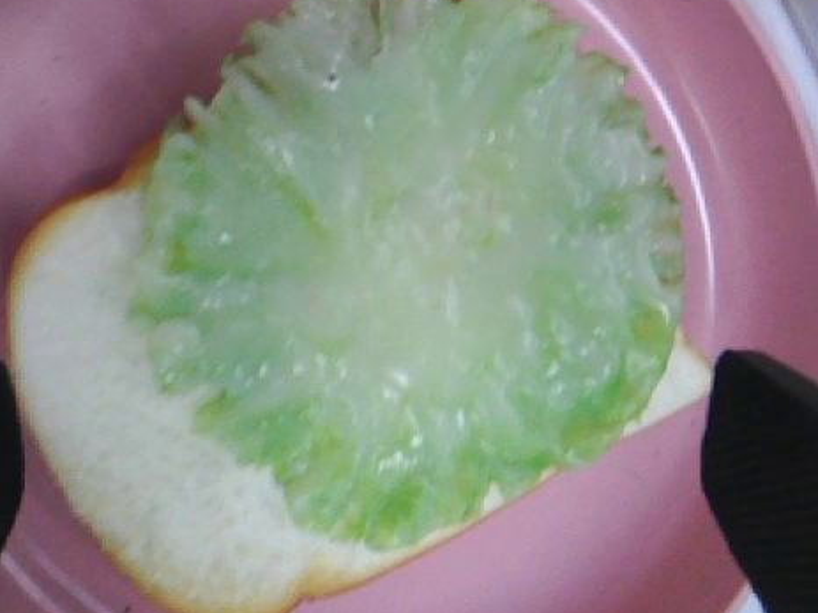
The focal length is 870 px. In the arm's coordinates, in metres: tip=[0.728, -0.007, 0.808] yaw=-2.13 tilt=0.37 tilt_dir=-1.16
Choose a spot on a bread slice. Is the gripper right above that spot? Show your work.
Bread slice: pixel (191, 520)
Spot straight below the gripper: (299, 336)
Gap right in the picture ≈ -0.020 m
Gap up in the picture ≈ -0.037 m
Picture right, in the arm's axes = (cos(yaw), sin(yaw)) = (cos(-2.13), sin(-2.13)) = (-0.531, -0.848)
Picture up, in the arm's axes = (-sin(yaw), cos(yaw)) = (0.848, -0.531)
Move = gap right · picture right + gap up · picture up = -0.020 · (-0.531, -0.848) + (-0.037) · (0.848, -0.531) = (-0.021, 0.037) m
Goal = tip + move = (0.728, -0.007) + (-0.021, 0.037) = (0.707, 0.030) m
Distance to move = √((-0.021)² + 0.037²) = 0.043 m
Lined up (within 0.02 m)? 0.043 ≥ 0.02, so no
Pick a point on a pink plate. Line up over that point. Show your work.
Pink plate: pixel (57, 41)
Spot straight below the gripper: (299, 336)
Gap right in the picture ≈ -0.047 m
Gap up in the picture ≈ 0.057 m
Picture right, in the arm's axes = (cos(yaw), sin(yaw)) = (cos(-2.13), sin(-2.13)) = (-0.531, -0.848)
Picture up, in the arm's axes = (-sin(yaw), cos(yaw)) = (0.848, -0.531)
Move = gap right · picture right + gap up · picture up = -0.047 · (-0.531, -0.848) + 0.057 · (0.848, -0.531) = (0.073, 0.010) m
Goal = tip + move = (0.728, -0.007) + (0.073, 0.010) = (0.801, 0.003) m
Distance to move = √(0.073² + 0.010²) = 0.074 m
Lined up before moving (within 0.02 m)? 0.074 ≥ 0.02, so no
